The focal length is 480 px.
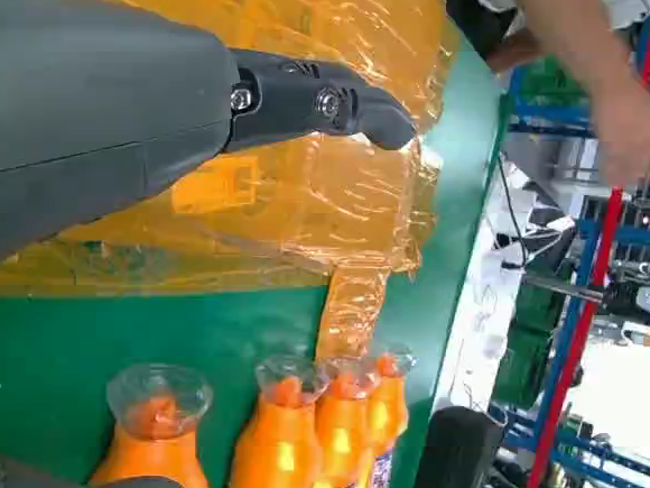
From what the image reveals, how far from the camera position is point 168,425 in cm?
28.8

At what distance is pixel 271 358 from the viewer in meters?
0.439

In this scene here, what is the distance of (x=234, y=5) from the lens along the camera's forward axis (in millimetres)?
318

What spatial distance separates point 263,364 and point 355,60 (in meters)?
0.284

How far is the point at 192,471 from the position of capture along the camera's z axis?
30.8 cm

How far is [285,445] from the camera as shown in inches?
15.70

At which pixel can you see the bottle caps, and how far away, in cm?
[159,397], 29.7 cm

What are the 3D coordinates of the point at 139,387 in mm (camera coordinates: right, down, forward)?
(-119, 92, 298)

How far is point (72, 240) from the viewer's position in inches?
10.25

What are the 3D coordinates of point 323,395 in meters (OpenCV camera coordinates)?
(-0.002, 0.150, 0.475)

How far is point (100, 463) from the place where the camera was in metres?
0.305

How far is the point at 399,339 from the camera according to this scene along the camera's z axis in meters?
0.691
